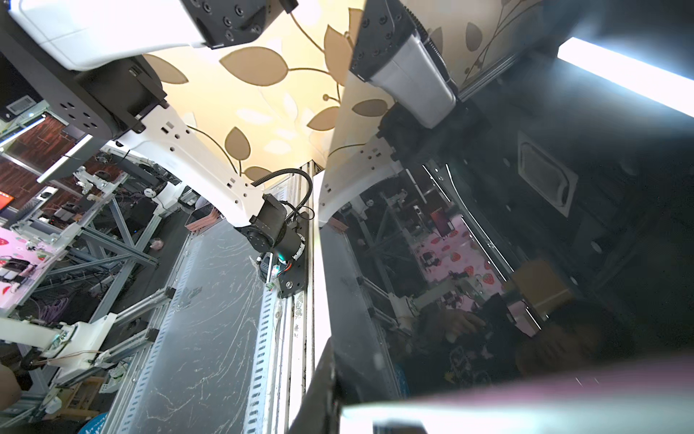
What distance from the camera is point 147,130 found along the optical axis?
0.299 metres

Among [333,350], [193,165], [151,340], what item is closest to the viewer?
[333,350]

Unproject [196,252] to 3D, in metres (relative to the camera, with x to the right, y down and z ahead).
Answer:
(-0.530, 0.129, 0.806)

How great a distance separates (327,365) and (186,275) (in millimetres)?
860

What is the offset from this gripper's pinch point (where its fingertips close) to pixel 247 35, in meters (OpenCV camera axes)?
(-0.075, -0.166, 0.075)

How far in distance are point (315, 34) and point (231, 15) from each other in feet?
1.543

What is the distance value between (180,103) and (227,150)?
149 millimetres

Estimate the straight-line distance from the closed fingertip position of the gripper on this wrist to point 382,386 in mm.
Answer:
26

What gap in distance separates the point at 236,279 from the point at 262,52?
0.513 meters

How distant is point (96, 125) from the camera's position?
27.2 cm

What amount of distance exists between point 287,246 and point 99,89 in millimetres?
336

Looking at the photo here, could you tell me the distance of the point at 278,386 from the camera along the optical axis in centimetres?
38.6

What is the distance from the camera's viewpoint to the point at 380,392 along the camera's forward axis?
69 mm

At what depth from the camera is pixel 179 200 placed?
3.968 ft

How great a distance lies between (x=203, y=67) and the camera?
0.571 meters

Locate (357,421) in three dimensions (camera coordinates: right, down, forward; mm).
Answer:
(0, 52, 64)

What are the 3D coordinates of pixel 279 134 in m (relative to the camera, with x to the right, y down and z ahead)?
(-0.221, -0.207, 0.700)

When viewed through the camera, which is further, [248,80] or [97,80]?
[248,80]

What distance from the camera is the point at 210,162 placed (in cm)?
36.1

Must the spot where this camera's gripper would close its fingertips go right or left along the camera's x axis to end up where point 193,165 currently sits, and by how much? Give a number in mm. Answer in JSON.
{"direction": "left", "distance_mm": 228}

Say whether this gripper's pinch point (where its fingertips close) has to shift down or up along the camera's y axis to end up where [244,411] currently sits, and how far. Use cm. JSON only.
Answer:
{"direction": "down", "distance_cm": 25.2}

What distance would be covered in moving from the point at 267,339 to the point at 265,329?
0.021m

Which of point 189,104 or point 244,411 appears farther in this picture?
point 189,104

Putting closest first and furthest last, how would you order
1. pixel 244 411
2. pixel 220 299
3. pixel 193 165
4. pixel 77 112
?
pixel 77 112, pixel 193 165, pixel 244 411, pixel 220 299

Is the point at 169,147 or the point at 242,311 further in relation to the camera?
the point at 242,311

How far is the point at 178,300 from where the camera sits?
2.270ft

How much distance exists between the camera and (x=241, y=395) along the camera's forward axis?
1.348 ft
